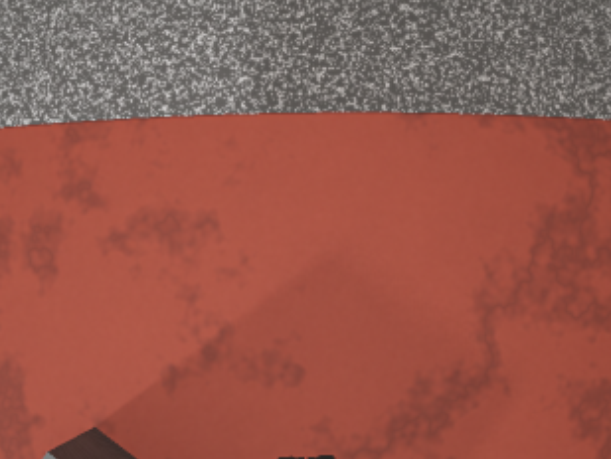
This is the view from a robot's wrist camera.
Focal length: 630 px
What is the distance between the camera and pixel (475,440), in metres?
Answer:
0.373 metres
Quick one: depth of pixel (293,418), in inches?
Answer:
14.8 inches
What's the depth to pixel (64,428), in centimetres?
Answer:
37.5 centimetres
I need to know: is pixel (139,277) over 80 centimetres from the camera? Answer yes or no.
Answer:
no
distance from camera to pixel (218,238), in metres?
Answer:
0.390 metres
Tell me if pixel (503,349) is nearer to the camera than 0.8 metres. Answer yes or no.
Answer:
yes
